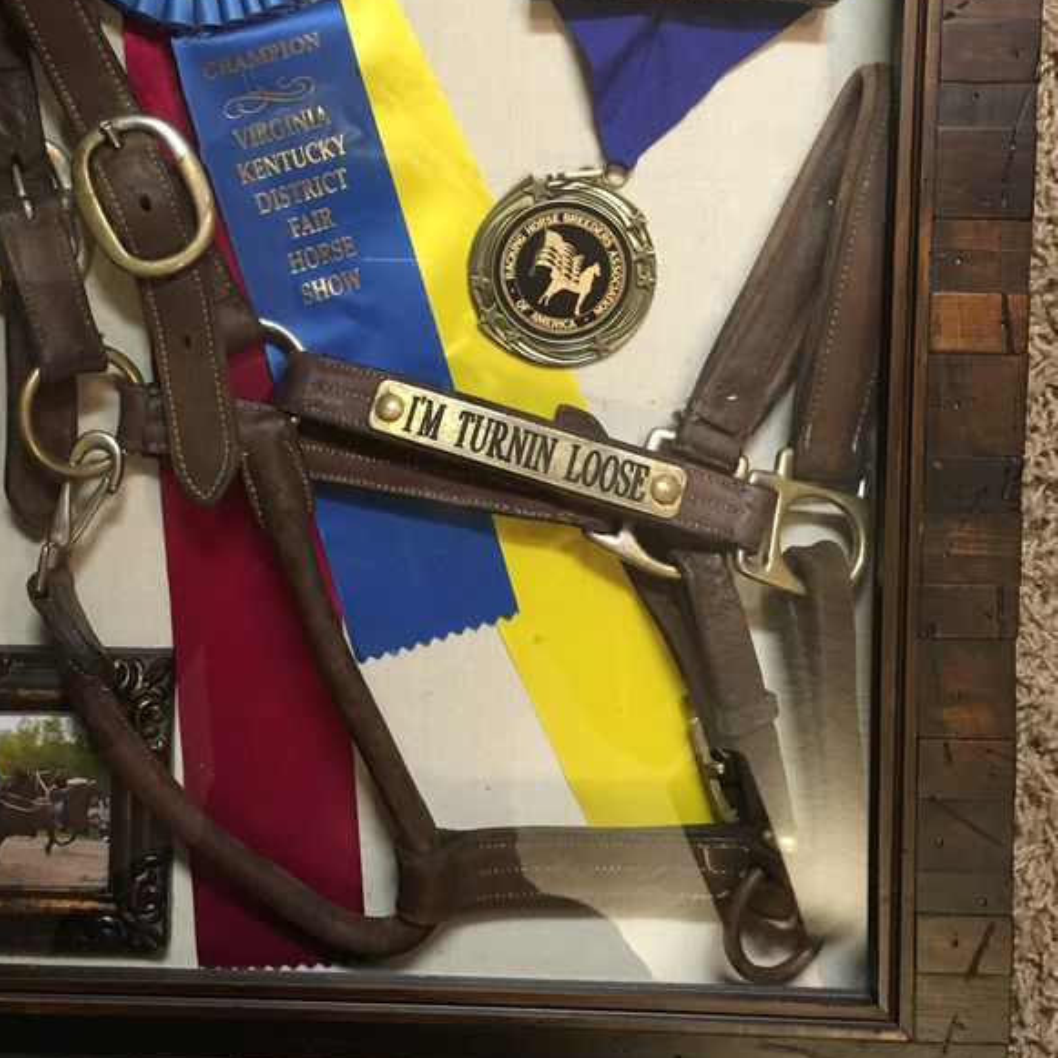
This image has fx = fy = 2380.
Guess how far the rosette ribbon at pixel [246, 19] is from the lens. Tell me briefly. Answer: 86.2 centimetres or so.
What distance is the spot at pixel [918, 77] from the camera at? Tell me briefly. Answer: That's 83.9 centimetres.
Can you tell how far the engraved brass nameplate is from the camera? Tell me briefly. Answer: Maybe 85.6 centimetres.
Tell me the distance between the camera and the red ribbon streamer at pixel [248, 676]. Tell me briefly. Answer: The depth is 87.7 centimetres.
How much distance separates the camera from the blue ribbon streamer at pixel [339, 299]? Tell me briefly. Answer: It's 87.0 centimetres away.
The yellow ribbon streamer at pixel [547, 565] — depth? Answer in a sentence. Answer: The camera is 87.5 centimetres from the yellow ribbon streamer at pixel [547, 565].
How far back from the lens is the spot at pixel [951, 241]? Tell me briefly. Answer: About 84.2 centimetres from the camera.
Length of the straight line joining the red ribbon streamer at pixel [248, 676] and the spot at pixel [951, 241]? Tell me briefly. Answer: Looks like 29.9 centimetres.
